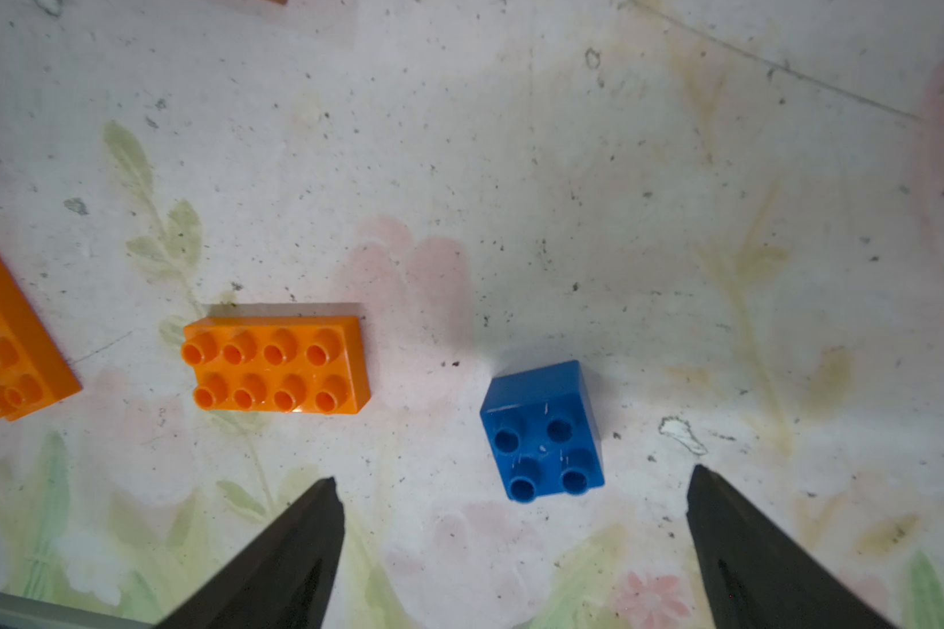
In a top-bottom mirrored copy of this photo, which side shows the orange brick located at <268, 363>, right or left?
left

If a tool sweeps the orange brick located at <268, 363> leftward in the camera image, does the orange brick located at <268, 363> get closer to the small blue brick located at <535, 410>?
no

